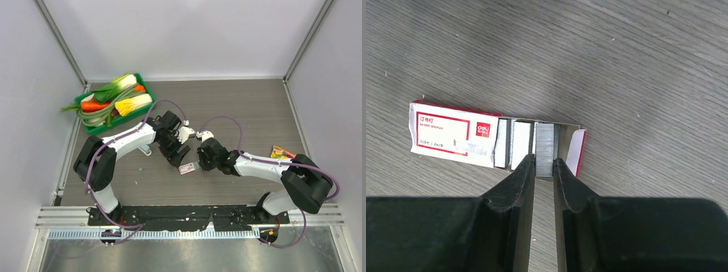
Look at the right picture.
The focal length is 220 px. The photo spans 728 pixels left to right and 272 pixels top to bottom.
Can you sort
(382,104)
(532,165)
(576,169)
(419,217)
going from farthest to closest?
(382,104)
(576,169)
(532,165)
(419,217)

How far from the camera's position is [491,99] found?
16.3cm

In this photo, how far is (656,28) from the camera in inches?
5.49

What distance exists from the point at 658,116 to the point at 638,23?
0.062m

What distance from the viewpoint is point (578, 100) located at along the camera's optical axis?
6.09 inches

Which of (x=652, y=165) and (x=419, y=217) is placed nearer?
(x=419, y=217)

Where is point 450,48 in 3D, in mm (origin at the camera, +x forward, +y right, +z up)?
(160, -70, 63)

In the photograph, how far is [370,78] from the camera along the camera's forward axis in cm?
17.3

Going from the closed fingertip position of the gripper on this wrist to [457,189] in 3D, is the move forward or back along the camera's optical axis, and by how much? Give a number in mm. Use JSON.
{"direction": "forward", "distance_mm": 33}

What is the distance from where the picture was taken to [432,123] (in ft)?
0.528

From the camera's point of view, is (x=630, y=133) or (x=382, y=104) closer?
(x=630, y=133)

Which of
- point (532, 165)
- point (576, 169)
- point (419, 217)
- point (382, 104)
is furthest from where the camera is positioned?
point (382, 104)

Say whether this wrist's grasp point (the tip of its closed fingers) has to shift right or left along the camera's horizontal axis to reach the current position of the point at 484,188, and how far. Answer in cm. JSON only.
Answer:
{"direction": "left", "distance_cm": 4.9}

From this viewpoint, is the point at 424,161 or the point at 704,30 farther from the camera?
the point at 424,161

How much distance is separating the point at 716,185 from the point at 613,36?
0.410ft

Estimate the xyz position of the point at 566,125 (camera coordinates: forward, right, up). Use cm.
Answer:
(15.1, 1.2, 0.7)

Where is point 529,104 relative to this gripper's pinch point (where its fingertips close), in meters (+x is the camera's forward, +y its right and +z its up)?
(0.011, -0.011, 0.040)

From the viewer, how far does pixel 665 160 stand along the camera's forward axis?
155 mm

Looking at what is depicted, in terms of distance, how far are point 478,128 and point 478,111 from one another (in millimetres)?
14

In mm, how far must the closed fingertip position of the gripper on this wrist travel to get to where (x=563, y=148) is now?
16

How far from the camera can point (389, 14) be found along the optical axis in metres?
0.161

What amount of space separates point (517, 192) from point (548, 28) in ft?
0.371

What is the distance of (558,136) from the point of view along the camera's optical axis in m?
0.152

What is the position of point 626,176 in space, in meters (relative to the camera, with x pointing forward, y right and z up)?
(0.161, 0.057, -0.030)

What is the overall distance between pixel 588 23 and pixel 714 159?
12.5 cm

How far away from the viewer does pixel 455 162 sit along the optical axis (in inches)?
6.99

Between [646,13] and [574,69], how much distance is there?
0.056 meters
